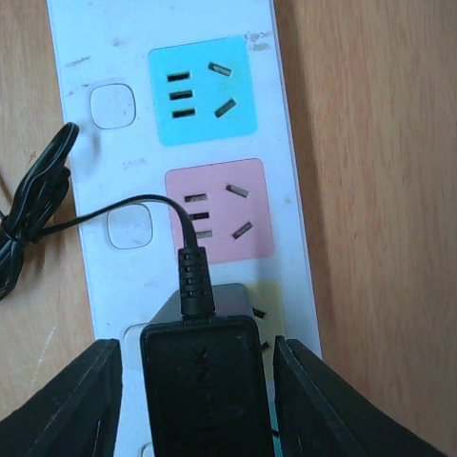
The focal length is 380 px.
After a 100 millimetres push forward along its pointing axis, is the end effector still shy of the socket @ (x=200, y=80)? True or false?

false

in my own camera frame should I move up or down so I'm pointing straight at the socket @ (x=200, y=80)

up

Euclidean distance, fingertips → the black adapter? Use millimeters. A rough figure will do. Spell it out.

seventeen millimetres

